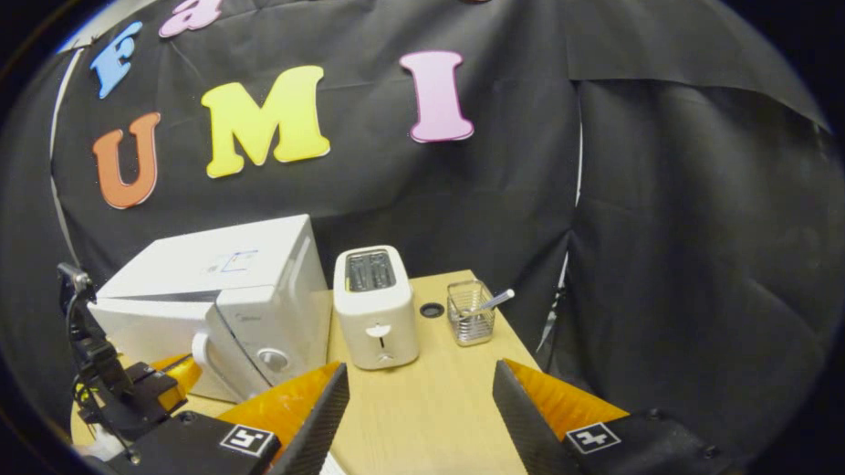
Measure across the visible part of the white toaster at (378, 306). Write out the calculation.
Physical size ≈ 12.2 cm
Edge pixels: (335, 312), (412, 303)
Size in pixels = √((412 - 335)² + (312 - 303)²) = 78 px
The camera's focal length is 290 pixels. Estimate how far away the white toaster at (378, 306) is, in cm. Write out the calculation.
Depth = focal length × physical size / size in pixels = 290 × 12.2 / 78 = 45.4 cm
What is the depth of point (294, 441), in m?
0.070
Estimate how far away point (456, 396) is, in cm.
43.0
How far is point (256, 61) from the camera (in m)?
0.565
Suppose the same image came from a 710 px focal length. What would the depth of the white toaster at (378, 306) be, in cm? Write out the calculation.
Depth = focal length × physical size / size in pixels = 710 × 12.2 / 78 = 111.1 cm
